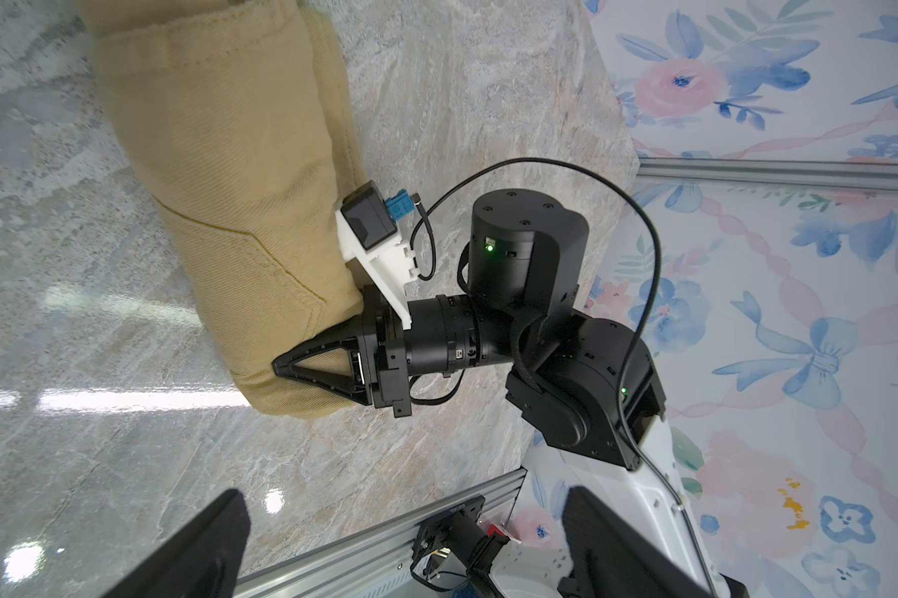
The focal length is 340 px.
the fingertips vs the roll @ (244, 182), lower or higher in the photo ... lower
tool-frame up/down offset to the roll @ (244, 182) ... up 6.6 cm
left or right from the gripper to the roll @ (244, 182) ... left
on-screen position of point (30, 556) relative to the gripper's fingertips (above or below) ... below
